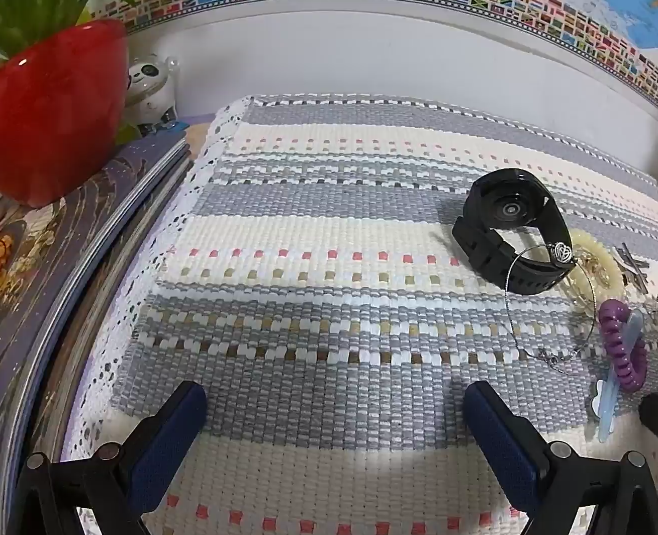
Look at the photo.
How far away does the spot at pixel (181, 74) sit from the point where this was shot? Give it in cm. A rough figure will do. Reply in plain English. The camera is 28 cm from the spot at pixel (181, 74).
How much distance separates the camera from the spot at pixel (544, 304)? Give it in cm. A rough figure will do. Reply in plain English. Close to 14 cm.
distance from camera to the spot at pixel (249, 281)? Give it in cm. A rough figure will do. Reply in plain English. It's about 15 cm away.
